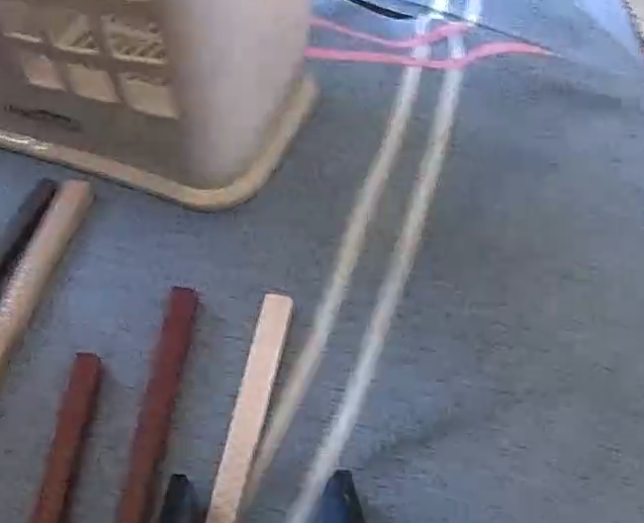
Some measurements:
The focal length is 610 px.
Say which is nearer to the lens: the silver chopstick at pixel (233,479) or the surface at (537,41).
the silver chopstick at pixel (233,479)
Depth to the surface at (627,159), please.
approximately 0.157 m
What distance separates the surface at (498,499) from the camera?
approximately 0.123 m
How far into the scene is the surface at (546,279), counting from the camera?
approximately 0.147 m
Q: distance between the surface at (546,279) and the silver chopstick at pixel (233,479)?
approximately 0.091 m
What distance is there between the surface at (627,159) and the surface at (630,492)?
approximately 0.090 m
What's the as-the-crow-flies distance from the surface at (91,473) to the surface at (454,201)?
approximately 0.116 m
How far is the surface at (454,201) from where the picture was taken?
approximately 0.164 m
